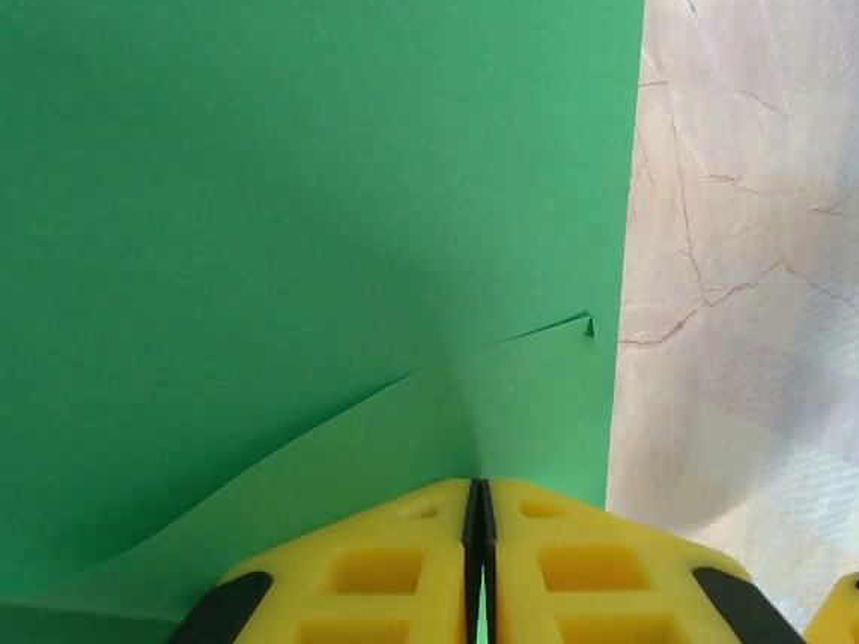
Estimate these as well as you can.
Prompt: which direction should the robot hand go, and how much, to face the green sheet at (316, 155) straight on
A) left by 1.8cm, then up by 5.7cm
B) left by 1.8cm, then down by 5.7cm
Response: A

